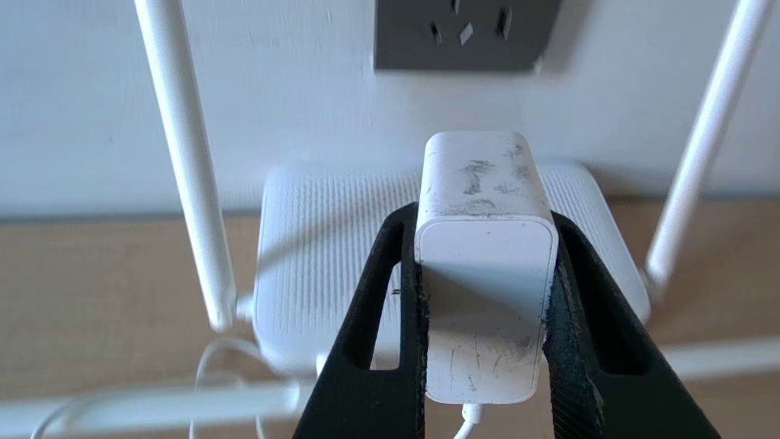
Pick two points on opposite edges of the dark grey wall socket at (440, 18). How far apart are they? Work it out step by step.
Physical size ≈ 9.2 cm
Edge pixels: (375, 18), (558, 18)
Apparent size = 558 - 375 = 183 px
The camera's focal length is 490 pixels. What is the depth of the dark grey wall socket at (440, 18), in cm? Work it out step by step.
Distance from the camera = focal length · physical size / apparent size = 490 · 9.2 / 183 = 24.6 cm
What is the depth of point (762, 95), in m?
0.350
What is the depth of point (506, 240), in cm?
10.2
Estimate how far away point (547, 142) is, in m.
0.333
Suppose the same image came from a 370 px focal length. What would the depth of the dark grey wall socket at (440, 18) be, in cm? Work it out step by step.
Distance from the camera = focal length · physical size / apparent size = 370 · 9.2 / 183 = 18.6 cm
